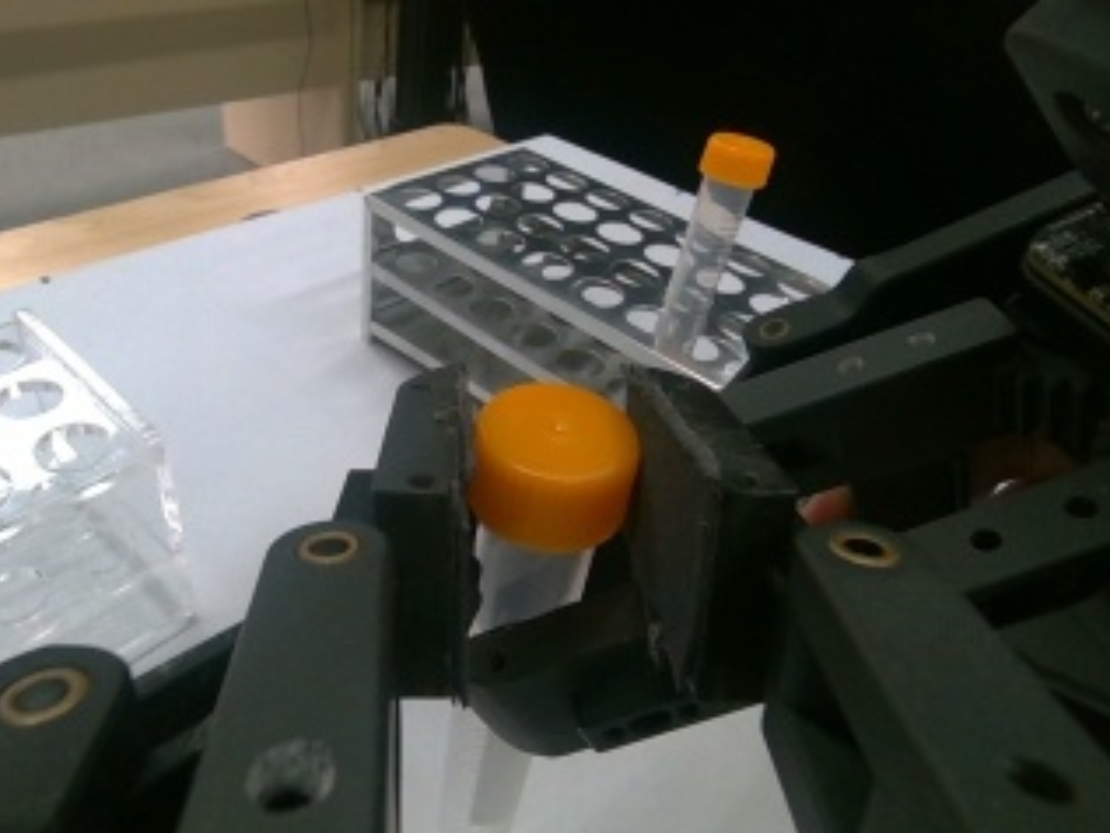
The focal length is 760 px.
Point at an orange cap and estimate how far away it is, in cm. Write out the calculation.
Location: (555, 435)
Edges: (534, 548), (569, 388)
Size in pixels = √((569 − 534)² + (548 − 388)²) = 164 px
Physical size ≈ 2.1 cm
Depth = focal length × physical size ÷ size in pixels = 760 × 2.1 ÷ 164 = 9.7 cm
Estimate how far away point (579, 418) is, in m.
0.097
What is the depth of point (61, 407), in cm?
19.7
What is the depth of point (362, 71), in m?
1.724
